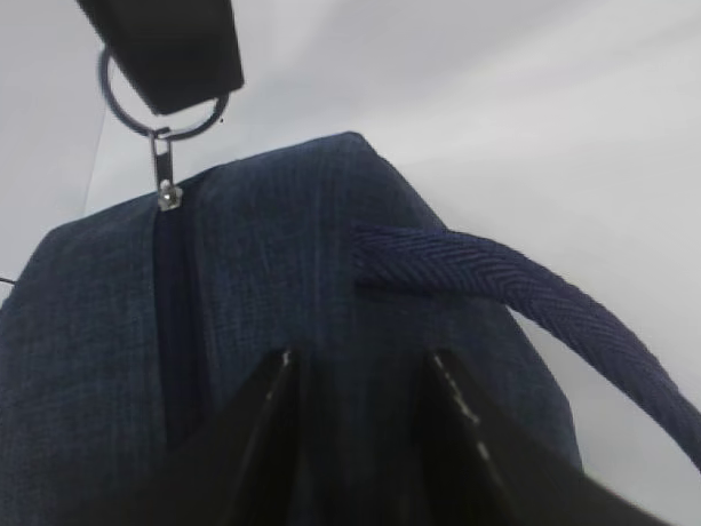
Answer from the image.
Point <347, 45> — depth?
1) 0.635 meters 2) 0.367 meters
2)
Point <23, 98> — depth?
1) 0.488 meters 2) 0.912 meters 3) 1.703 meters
1)
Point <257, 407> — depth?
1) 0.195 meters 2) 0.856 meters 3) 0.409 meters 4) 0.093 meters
4)
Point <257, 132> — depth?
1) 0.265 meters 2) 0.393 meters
2)
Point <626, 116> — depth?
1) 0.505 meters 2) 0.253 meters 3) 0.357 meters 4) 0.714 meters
2)
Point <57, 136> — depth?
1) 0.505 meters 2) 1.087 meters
1)
